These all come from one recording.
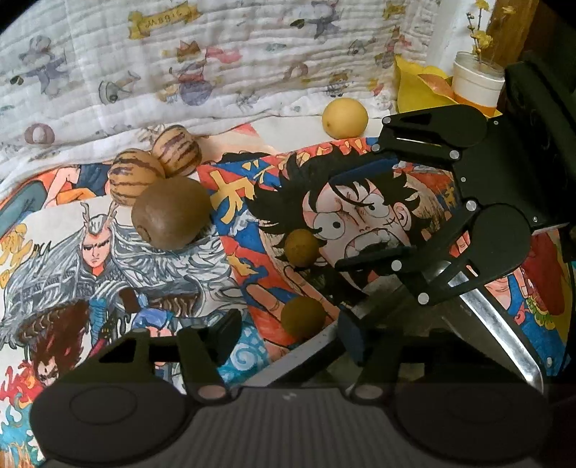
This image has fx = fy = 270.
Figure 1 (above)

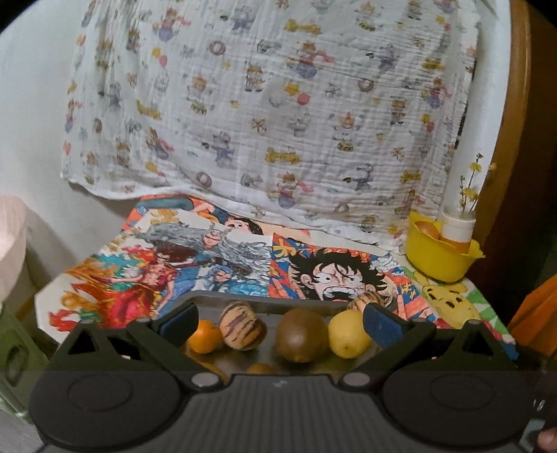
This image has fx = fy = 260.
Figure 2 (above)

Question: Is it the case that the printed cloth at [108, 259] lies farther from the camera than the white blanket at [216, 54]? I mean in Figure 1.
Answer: nope

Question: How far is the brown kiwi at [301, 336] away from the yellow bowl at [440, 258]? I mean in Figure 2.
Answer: approx. 15.3 inches

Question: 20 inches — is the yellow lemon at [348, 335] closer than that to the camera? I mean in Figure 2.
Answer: yep

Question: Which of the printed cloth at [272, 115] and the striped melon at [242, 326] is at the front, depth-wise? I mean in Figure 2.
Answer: the striped melon

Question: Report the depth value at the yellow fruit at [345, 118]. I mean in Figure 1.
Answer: approx. 11.3 inches

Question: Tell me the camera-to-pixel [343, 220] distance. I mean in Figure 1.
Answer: approx. 9.3 inches

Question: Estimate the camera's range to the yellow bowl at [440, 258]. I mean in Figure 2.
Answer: approx. 18.3 inches

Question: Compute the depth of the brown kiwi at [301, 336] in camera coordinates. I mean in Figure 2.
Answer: approx. 9.6 inches

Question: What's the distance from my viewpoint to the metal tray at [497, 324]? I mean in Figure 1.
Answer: approx. 7.3 inches

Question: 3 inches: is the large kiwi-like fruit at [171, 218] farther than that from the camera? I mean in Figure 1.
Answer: yep

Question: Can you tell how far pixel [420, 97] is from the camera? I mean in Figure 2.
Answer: approx. 17.9 inches

